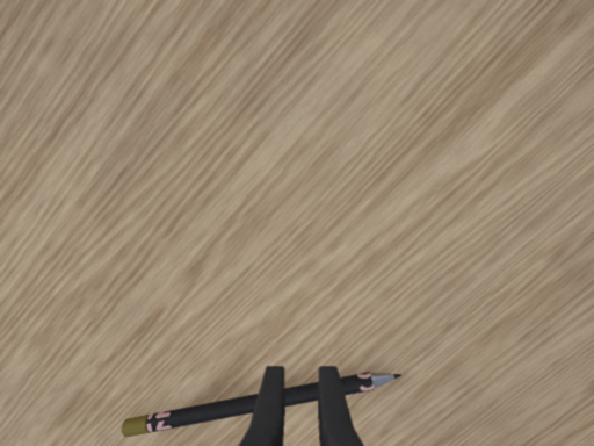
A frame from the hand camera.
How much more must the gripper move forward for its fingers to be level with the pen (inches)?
~2.0 inches
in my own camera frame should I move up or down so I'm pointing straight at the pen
down
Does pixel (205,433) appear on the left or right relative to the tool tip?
left
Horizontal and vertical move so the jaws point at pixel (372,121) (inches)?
1.1 inches to the right, then 3.1 inches up
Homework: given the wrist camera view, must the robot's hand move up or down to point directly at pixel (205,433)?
down
